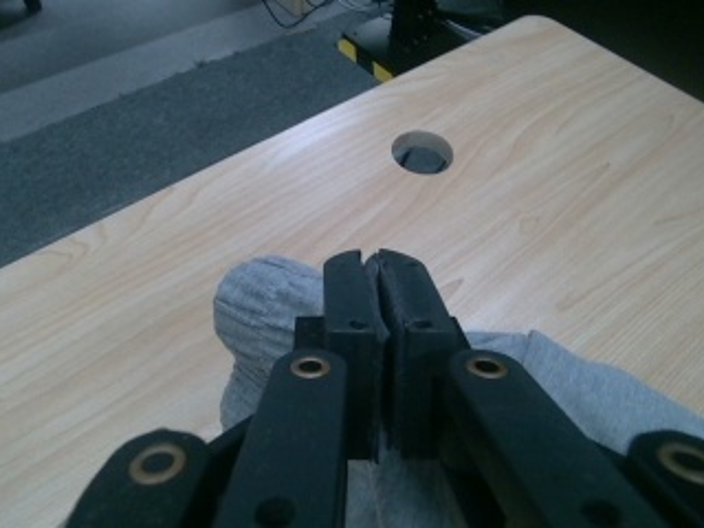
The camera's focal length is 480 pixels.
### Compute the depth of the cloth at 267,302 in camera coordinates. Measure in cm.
Approximately 15 cm.

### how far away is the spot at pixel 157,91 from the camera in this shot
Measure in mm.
Approximately 1294 mm.

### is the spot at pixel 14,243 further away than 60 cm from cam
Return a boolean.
True

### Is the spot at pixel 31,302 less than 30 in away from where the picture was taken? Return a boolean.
True

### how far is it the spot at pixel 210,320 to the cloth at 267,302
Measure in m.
Approximately 0.15 m.

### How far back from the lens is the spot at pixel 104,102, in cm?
Approximately 126 cm.

